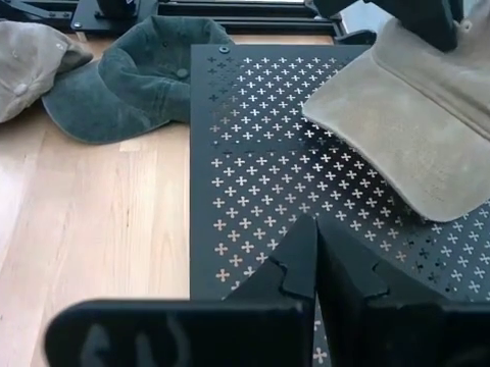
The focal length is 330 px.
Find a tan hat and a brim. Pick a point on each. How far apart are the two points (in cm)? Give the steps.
Tan hat: at (11, 54), depth ≈ 40.3 cm
Brim: at (93, 116), depth ≈ 40.0 cm
Difference in the image plane ≈ 13.0 cm
Depth difference = 40.3 − 40.0 = 0.3 cm
Total distance = √(difference in the image plane² + depth difference²) = √(13.0² + 0.3²) = 13.0 cm
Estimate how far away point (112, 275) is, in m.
0.32
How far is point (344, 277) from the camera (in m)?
0.07
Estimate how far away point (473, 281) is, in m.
0.20
